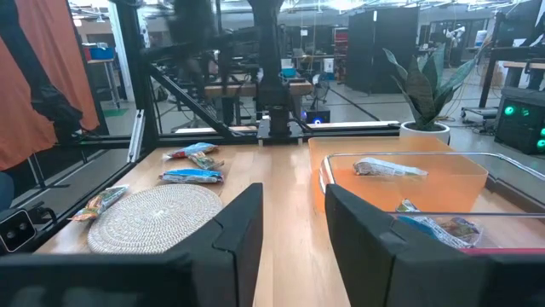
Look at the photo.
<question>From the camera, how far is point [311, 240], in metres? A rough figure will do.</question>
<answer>0.37 m.</answer>
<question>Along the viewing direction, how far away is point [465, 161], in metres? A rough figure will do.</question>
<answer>0.42 m.</answer>
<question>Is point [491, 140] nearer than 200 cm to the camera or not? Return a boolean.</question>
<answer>False</answer>
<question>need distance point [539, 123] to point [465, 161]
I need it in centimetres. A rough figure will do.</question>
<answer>245 cm.</answer>
